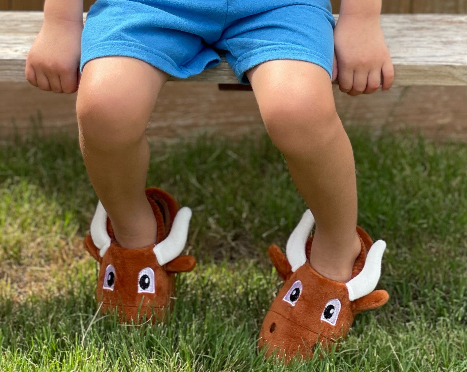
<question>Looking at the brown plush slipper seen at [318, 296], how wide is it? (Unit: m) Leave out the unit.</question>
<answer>0.100</answer>
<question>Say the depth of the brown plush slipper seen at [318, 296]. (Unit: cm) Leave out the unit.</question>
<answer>78.2</answer>
